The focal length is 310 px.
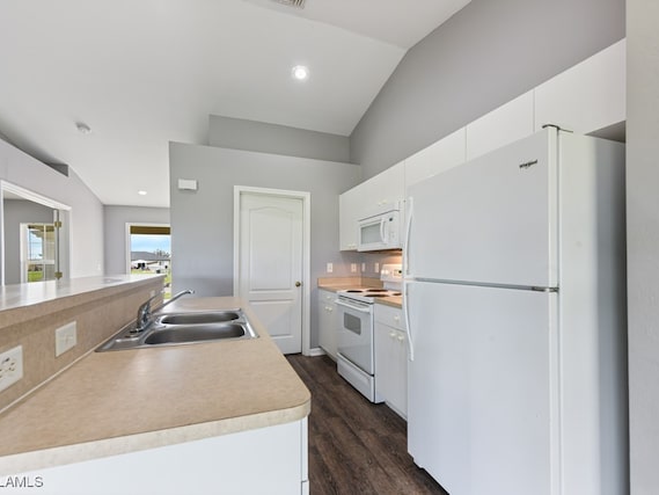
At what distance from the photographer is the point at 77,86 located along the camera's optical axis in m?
3.35

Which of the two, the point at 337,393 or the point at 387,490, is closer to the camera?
the point at 387,490

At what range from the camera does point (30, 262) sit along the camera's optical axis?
5884 millimetres

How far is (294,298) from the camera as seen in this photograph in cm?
390

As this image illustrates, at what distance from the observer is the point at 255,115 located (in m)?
3.88

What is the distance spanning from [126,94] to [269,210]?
1969mm

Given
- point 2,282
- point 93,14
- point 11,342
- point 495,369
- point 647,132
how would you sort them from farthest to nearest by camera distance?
point 2,282, point 93,14, point 495,369, point 647,132, point 11,342

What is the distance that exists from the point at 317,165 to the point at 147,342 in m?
3.00

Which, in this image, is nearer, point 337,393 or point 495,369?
point 495,369

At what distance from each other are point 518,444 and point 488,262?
70cm

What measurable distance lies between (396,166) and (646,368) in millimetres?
2153

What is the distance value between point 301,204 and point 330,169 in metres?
0.59

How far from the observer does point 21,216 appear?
5.86 metres

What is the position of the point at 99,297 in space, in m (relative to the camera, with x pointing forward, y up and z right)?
(1.12, -0.18, -0.81)

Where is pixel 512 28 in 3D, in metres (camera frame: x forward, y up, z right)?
(2.10, 1.47, 1.23)

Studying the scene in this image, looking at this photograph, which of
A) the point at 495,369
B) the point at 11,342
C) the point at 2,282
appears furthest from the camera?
the point at 2,282

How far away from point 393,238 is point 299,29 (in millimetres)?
2096

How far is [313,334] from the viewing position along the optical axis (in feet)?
12.8

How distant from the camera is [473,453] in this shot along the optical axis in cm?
138

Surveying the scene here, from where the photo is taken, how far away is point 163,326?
154 centimetres

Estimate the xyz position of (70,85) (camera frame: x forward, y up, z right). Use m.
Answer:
(3.33, 1.70, -2.73)

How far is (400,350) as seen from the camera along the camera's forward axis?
2.23 meters

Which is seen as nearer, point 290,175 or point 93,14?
point 93,14
